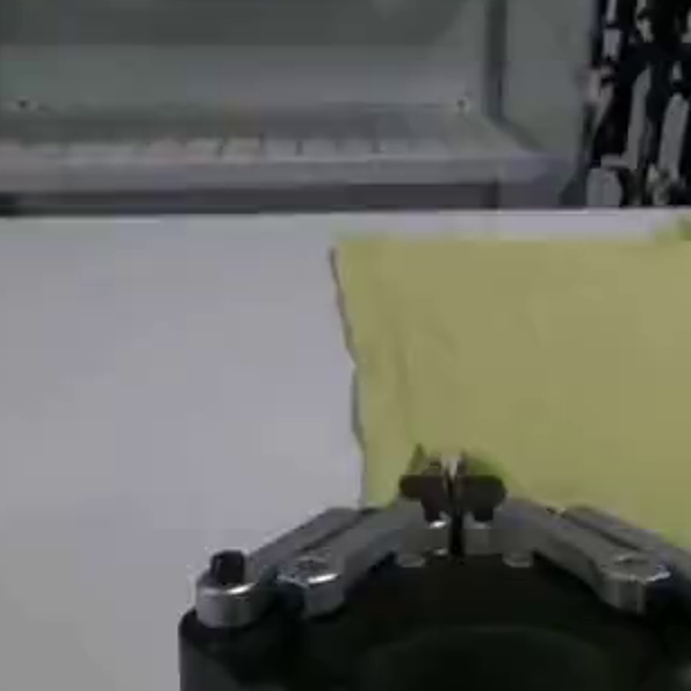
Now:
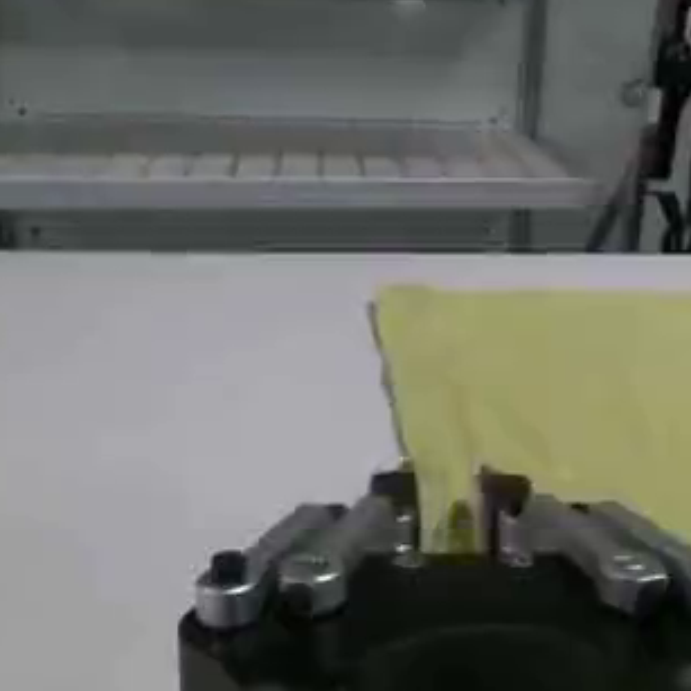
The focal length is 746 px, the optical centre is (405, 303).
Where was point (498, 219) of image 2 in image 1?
[469, 194]
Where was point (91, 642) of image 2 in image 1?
[134, 450]
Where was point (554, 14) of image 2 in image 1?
[513, 4]
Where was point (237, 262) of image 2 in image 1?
[226, 220]
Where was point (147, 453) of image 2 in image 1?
[163, 348]
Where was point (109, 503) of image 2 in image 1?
[138, 377]
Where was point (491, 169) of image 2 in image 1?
[456, 148]
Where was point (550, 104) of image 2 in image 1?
[511, 87]
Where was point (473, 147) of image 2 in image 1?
[441, 128]
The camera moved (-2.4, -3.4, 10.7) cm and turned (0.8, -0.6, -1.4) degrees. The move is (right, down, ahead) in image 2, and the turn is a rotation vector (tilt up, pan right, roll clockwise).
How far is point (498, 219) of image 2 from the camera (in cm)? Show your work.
Match in image 1: (469, 194)
Lens distortion: small
Corrected for the turn = (469, 194) rotated by (-0.8, 0.6, 1.4) degrees = (479, 206)
Disparity in x = 479 - 498 = -19 px
Pixels from centre = 479 - 405 = 74 px
Depth = (focal length * move right - pixels from centre * move ahead) / disparity = (746 * (-2.4) - 74 * 10.7) / (-19) = (-1790.4 - 791.8) / (-19) = -2582.2 / (-19) = 135.9 cm
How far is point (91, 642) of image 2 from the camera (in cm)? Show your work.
Match in image 1: (134, 450)
Lens distortion: small
Corrected for the turn = (134, 450) rotated by (-0.8, 0.6, 1.4) degrees = (138, 454)
Disparity in y = 454 - 642 = -188 px
Pixels from centre = 454 - 303 = 151 px
Depth = (focal length * move down - pixels from centre * move ahead) / disparity = (746 * (-3.4) - 151 * 10.7) / (-188) = (-2536.4 - 1615.7) / (-188) = -4152.1 / (-188) = 22.1 cm
